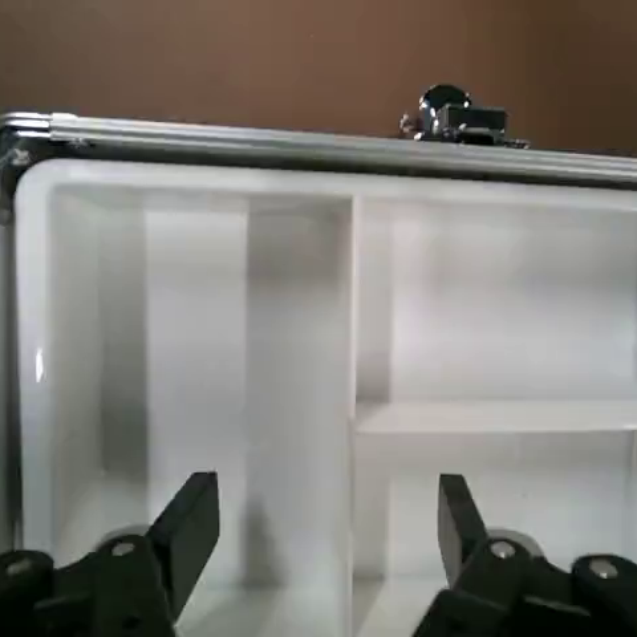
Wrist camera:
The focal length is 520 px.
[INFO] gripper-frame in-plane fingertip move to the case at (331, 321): left: 1 millimetre and up: 49 millimetres
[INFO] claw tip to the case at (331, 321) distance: 55 millimetres
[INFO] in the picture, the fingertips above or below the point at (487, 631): above
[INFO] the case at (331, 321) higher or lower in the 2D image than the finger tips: higher
